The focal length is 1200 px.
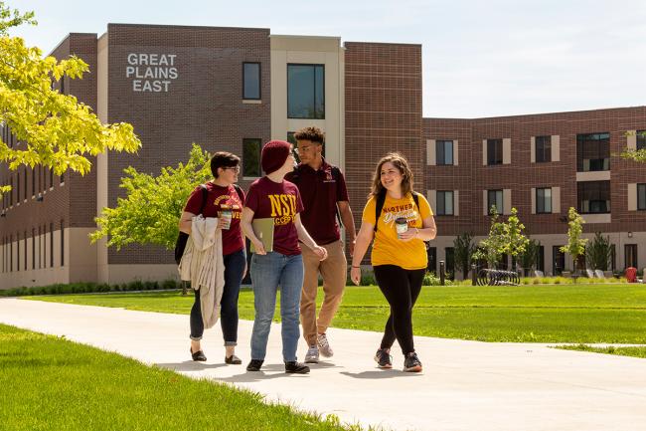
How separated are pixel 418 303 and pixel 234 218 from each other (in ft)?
66.8

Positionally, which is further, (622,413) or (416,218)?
(416,218)

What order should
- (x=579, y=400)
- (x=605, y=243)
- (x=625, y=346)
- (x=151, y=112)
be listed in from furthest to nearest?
(x=605, y=243), (x=151, y=112), (x=625, y=346), (x=579, y=400)

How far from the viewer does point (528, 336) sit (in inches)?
650

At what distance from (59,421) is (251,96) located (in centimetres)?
5352

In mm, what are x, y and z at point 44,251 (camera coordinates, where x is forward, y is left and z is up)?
(68250, 15819, -2030)

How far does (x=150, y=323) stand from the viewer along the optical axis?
67.7 ft

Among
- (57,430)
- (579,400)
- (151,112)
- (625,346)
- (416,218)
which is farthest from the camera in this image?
(151,112)

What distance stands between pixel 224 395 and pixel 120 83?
5144 centimetres

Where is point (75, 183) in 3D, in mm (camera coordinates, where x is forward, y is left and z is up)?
(61938, 12769, 1638)

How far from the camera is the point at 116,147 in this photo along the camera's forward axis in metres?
14.7

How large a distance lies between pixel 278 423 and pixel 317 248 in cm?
400

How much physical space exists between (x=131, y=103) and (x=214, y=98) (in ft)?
13.5

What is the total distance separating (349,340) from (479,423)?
8.04 metres

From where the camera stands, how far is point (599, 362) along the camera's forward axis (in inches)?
461

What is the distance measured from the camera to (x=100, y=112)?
198 feet

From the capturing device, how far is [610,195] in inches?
3142

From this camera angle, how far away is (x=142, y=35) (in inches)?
2343

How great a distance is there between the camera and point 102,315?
25141 millimetres

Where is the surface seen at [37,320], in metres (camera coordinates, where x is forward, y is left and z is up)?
(23.22, 5.52, -2.01)

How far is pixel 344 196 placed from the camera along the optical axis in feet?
39.4

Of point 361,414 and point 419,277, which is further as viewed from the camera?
point 419,277
